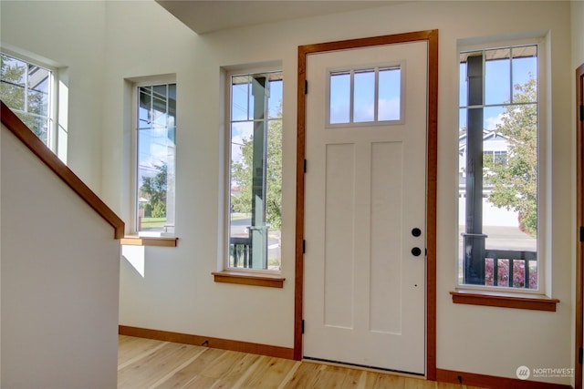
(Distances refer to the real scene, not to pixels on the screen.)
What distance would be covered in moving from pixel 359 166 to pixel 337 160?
17 centimetres

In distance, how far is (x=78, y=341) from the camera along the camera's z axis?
1633 millimetres

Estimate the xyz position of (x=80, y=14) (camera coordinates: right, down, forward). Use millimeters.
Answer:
(-1844, -1577, 3010)

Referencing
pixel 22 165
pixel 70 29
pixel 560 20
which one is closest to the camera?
pixel 22 165

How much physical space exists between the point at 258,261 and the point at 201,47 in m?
1.89

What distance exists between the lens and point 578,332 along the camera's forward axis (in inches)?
82.7

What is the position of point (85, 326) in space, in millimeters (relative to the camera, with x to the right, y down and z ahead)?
(-1001, 641, 1670)

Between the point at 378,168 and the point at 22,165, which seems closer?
the point at 22,165

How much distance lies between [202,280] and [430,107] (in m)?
2.25

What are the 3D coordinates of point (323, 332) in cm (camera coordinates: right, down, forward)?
(24, 104, 261)

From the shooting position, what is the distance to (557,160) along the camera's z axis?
221 cm

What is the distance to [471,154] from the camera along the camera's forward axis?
8.07 ft

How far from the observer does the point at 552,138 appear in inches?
87.4

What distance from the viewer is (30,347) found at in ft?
4.63

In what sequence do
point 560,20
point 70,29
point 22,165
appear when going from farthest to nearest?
point 70,29 → point 560,20 → point 22,165

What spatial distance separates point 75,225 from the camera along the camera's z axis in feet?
5.28

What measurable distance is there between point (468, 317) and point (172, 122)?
287cm

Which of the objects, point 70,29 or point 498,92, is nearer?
point 498,92

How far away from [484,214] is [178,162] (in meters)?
2.45

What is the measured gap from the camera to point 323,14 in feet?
8.64

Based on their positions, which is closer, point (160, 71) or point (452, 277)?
point (452, 277)

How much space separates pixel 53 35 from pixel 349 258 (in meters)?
2.97

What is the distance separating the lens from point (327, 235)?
2.63 metres
